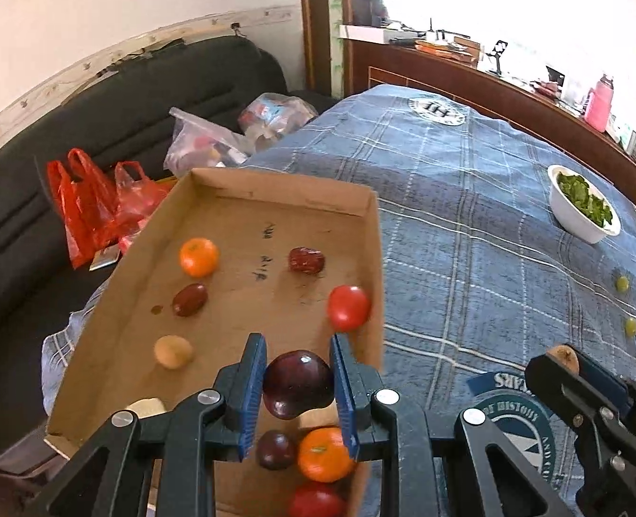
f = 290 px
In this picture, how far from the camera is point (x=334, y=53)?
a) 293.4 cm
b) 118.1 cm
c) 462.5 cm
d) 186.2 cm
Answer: b
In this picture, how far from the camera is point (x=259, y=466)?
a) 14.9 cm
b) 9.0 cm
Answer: a
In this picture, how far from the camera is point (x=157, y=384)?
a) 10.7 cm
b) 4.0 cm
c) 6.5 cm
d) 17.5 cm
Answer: d
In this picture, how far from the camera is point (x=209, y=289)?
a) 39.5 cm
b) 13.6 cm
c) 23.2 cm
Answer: c
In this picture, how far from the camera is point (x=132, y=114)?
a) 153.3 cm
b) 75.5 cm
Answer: b
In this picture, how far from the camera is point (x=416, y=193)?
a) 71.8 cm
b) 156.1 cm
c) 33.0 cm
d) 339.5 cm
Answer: c
